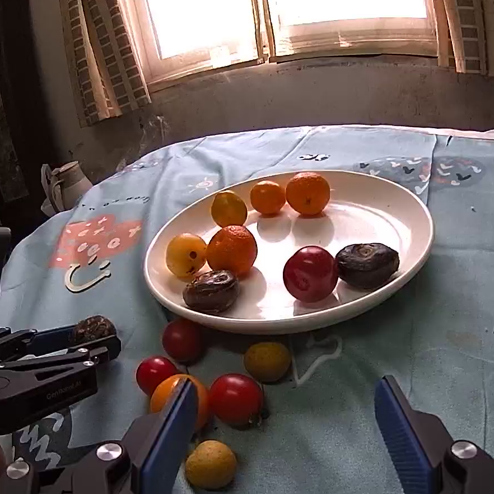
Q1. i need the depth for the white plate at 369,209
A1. roughly 34.5cm

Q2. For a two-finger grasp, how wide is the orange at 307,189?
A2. roughly 4.5cm

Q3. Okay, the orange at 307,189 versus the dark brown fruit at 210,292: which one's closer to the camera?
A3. the dark brown fruit

